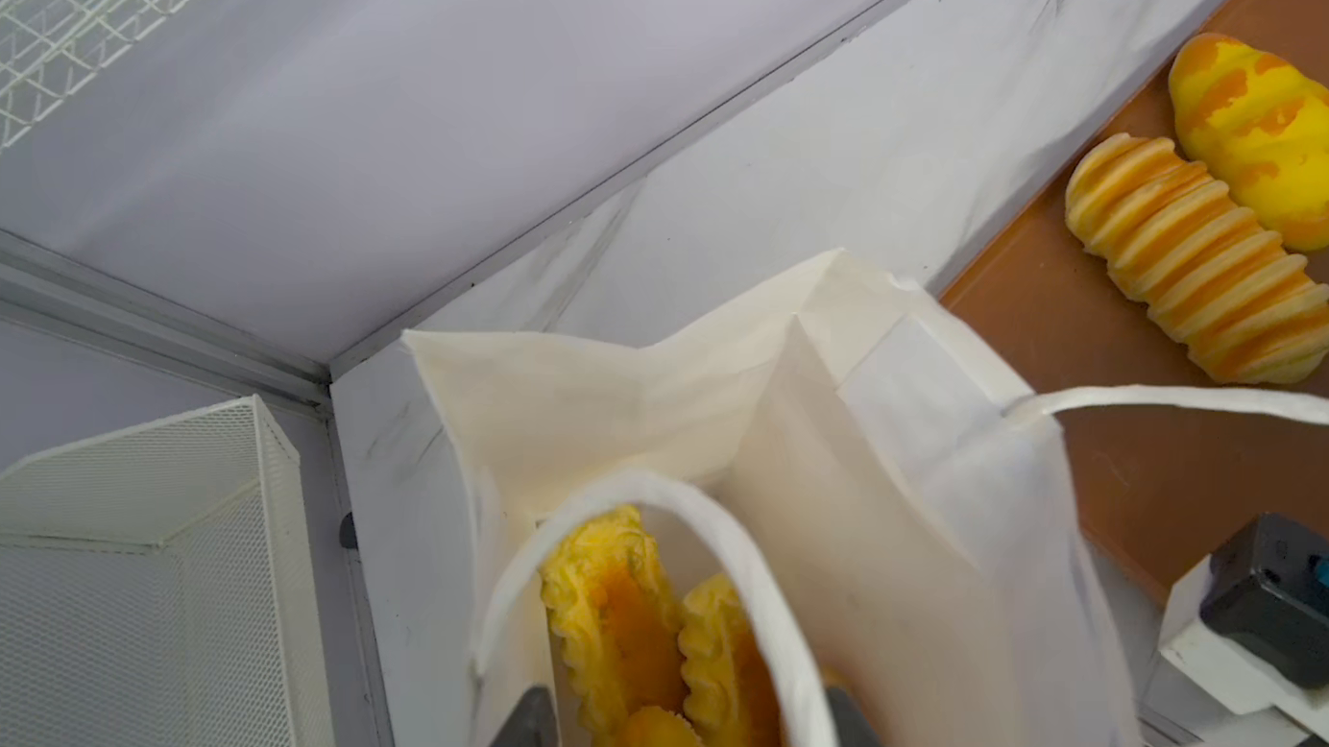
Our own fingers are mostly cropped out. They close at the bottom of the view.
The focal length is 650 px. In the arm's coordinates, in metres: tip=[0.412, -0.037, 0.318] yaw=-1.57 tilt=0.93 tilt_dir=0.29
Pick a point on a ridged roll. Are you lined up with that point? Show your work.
Ridged roll: pixel (1191, 255)
Where the gripper would land if lowered vertically: (684, 731)
Offset right in the image: about 0.178 m
Offset up in the image: about 0.180 m
Image right, in the arm's axes = (cos(yaw), sin(yaw)) = (cos(-1.57), sin(-1.57)) = (0.001, -1.000)
Image up, in the arm's axes = (-sin(yaw), cos(yaw)) = (1.000, 0.001)
Move = offset right * image right + offset up * image up = 0.178 * (0.001, -1.000) + 0.180 * (1.000, 0.001) = (0.180, -0.178) m
New position = tip + move = (0.412, -0.037) + (0.180, -0.178) = (0.592, -0.215) m
Distance to move = sqrt(0.180^2 + (-0.178)^2) = 0.253 m
Lined up (within 0.02 m)? 0.253 >= 0.02, so no
